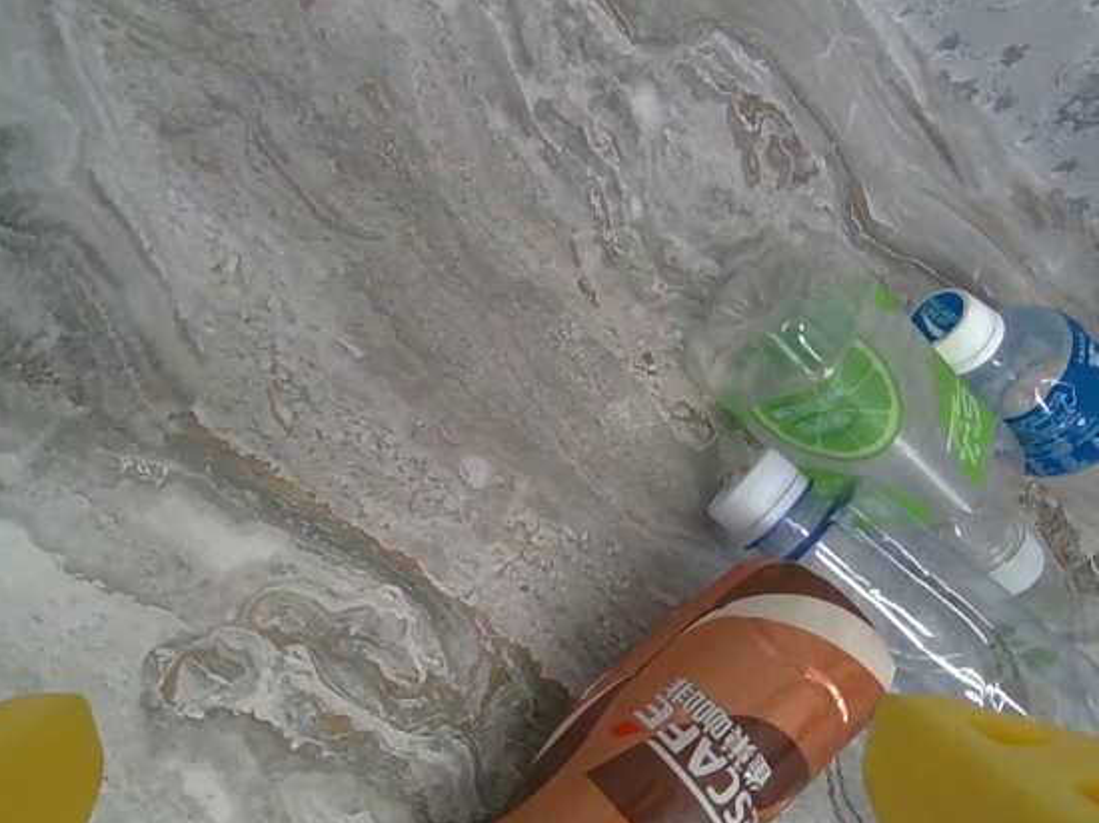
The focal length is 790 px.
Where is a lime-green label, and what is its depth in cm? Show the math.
Position in the image: (848, 418)
Edge pixels: (790, 446), (894, 380)
Span in pixels = √((894 − 790)² + (446 − 380)²) = 123 px
Actual span ≈ 3.9 cm
Distance = focal length × actual span ÷ span in pixels = 790 × 3.9 ÷ 123 = 25.0 cm
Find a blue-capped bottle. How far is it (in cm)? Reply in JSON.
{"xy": [1030, 362], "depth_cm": 31.2}
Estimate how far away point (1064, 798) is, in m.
0.065
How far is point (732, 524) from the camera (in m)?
0.266
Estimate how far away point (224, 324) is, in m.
0.219
